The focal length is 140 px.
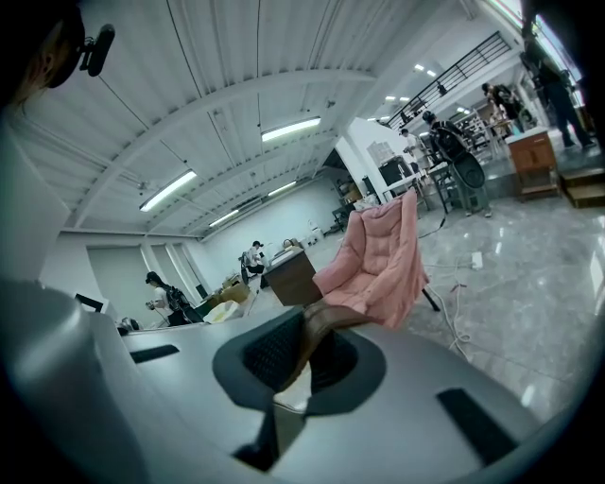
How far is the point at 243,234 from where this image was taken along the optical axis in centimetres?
453.4

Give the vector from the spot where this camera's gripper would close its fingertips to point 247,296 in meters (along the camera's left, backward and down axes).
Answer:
(1.504, -3.404, 1.485)

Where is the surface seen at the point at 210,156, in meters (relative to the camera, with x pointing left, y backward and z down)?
(1.671, -2.073, -1.475)

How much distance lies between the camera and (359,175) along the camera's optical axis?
381.8 centimetres

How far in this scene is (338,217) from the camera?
16.334 feet

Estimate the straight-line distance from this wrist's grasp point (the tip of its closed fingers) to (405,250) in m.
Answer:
0.715

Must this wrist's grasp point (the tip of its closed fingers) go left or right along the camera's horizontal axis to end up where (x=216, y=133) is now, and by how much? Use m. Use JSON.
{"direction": "left", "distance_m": 1.327}

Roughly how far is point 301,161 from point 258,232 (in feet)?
9.004

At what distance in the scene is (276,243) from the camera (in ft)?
15.296

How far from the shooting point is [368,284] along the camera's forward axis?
0.917 meters

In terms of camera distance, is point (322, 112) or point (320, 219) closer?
point (322, 112)

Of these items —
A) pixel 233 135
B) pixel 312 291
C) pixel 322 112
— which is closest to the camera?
pixel 312 291

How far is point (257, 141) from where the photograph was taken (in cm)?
244.3

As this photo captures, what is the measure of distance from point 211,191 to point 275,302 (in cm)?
310.6

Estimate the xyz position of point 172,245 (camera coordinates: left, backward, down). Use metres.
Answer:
(4.019, -3.455, 0.199)

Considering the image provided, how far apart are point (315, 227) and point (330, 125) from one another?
3123 mm

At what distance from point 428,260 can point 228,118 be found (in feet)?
10.294

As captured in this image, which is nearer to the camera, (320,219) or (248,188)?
(248,188)

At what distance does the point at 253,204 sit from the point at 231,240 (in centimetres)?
142.7

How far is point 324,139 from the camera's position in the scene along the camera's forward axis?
3353 mm

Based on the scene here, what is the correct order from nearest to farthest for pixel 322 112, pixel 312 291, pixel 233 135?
pixel 312 291 → pixel 233 135 → pixel 322 112

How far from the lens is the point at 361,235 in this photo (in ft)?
3.617

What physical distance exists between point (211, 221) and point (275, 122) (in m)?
3.681

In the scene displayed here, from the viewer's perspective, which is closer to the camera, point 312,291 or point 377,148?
point 312,291

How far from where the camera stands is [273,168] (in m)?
3.954

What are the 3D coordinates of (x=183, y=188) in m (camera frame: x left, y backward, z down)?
(2.526, -2.391, -1.060)

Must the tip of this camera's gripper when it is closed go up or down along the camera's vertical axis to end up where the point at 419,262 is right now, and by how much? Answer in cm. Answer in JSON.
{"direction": "down", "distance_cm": 8.1}
